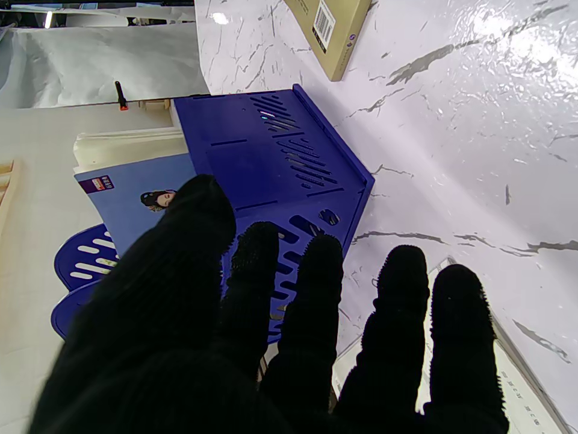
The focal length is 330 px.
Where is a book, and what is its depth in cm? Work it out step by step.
Location: (133, 170)
Opposite edges: (90, 200), (185, 146)
Size in the image = sqrt((185 - 90)^2 + (200 - 146)^2) = 109 px
Physical size ≈ 9.7 cm
Depth = focal length * physical size / size in the image = 330 * 9.7 / 109 = 29.4 cm
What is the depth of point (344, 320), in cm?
36.1
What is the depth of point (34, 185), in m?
0.830
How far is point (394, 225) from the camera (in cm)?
24.2
